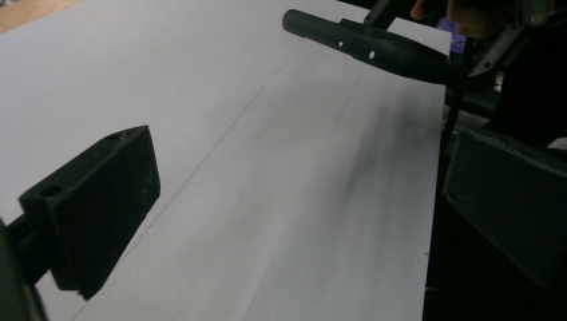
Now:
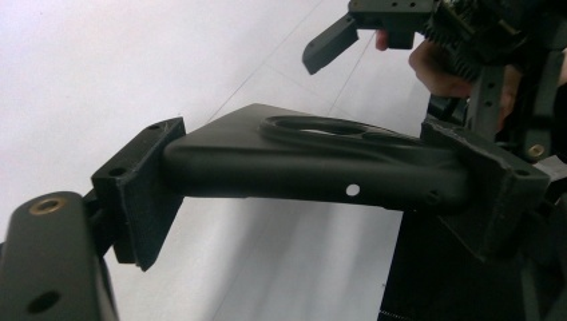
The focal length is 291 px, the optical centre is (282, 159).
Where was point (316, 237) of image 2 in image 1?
[349, 214]
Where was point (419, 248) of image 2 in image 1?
[459, 217]
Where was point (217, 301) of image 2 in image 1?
[258, 277]
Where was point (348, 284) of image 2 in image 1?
[388, 255]
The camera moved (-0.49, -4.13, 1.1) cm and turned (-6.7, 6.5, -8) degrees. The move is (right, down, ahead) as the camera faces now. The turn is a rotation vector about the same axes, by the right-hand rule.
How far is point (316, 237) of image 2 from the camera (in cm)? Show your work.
Same point in image 1: (349, 214)
Lens distortion: small
Without the rotation = (349, 214) rotated by (6.7, -6.5, 8) degrees = (309, 185)
Parallax in y = 185 - 237 = -52 px
Pixels from centre = 185 - 159 = 26 px
Depth = (focal length * move down - pixels from centre * move ahead) / parallax = (291 * (-4.13) - 26 * 1.1) / (-52) = (-1201.83 - 28.6) / (-52) = -1230.43 / (-52) = 23.7 cm
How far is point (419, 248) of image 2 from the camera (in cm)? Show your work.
Same point in image 1: (459, 217)
Lens distortion: small
Without the rotation = (459, 217) rotated by (6.7, -6.5, 8) degrees = (407, 200)
Parallax in y = 200 - 248 = -48 px
Pixels from centre = 200 - 159 = 41 px
Depth = (focal length * move down - pixels from centre * move ahead) / parallax = (291 * (-4.13) - 41 * 1.1) / (-48) = (-1201.83 - 45.1) / (-48) = -1246.93 / (-48) = 26.0 cm
